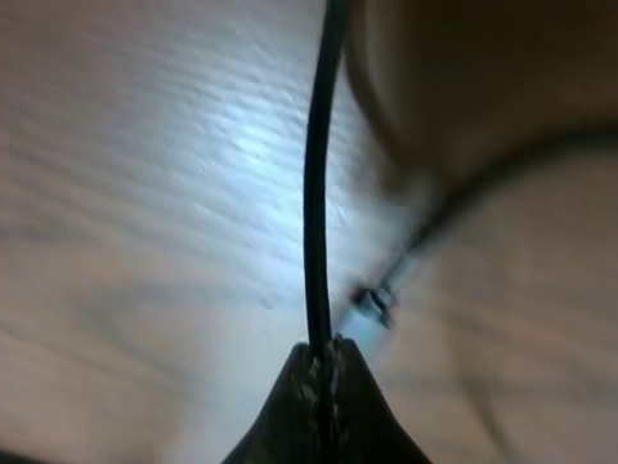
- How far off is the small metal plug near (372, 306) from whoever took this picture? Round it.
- approx. 14 cm
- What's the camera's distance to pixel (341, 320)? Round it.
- approx. 14 cm
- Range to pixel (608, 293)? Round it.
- approx. 12 cm
